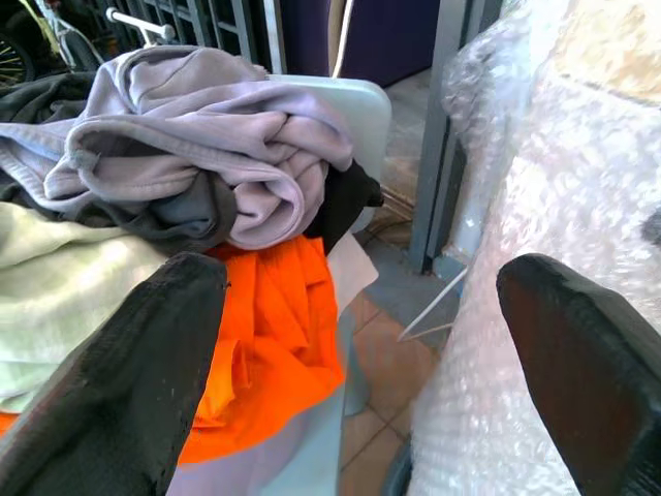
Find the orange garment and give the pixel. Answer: (280, 350)
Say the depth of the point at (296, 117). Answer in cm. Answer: 29.4
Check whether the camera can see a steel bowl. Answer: No.
